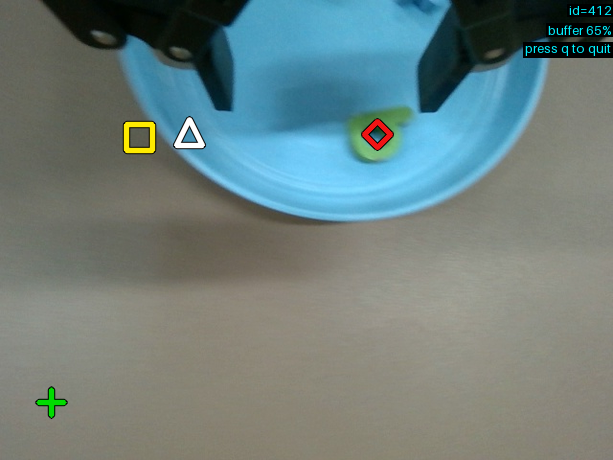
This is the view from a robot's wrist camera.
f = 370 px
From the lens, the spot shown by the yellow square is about 7.2 inches away.
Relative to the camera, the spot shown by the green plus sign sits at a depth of 6.5 inches.
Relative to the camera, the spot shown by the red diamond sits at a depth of 7.3 inches.
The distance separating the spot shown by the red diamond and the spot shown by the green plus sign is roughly 7.7 inches.
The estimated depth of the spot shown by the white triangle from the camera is 6.6 inches.
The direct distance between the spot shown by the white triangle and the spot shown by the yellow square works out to 1.3 inches.
